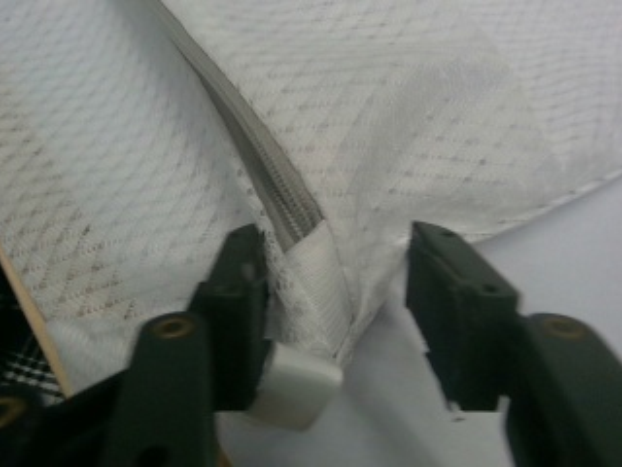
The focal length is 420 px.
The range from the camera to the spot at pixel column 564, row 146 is 15.1 cm.
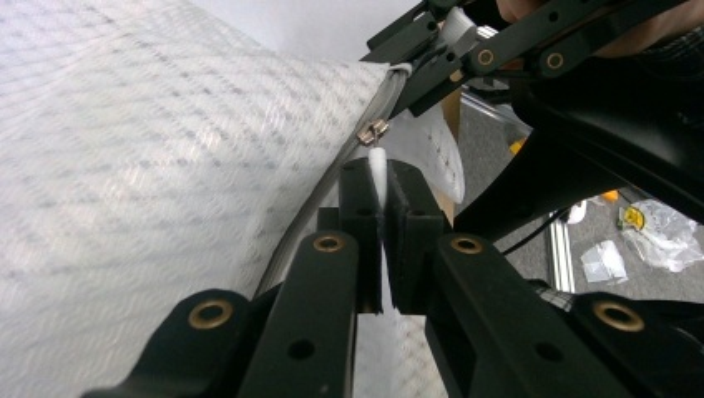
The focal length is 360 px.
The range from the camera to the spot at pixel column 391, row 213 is 9.7 cm.
